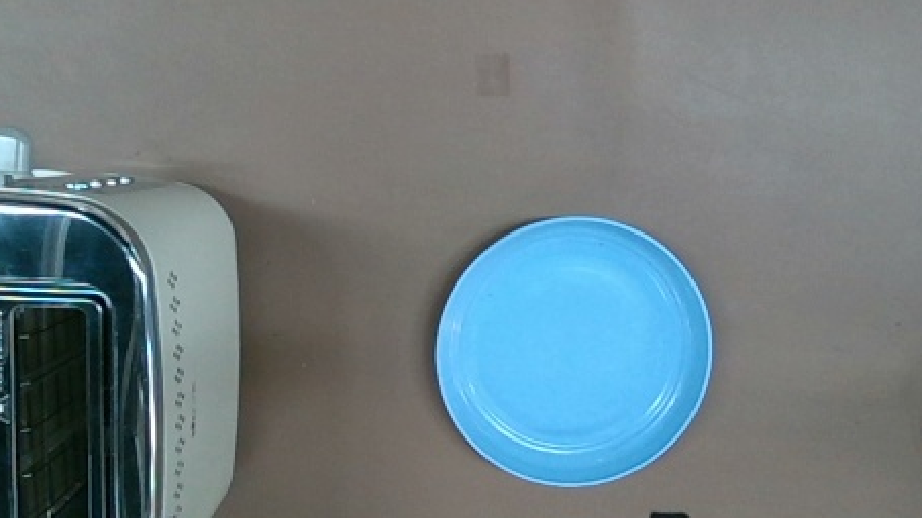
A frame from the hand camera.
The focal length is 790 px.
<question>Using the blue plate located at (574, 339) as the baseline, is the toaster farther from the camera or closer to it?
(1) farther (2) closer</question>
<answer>(2) closer</answer>
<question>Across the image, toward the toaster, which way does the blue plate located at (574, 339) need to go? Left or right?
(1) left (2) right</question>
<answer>(1) left</answer>
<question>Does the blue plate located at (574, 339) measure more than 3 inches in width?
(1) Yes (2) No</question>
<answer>(1) Yes</answer>
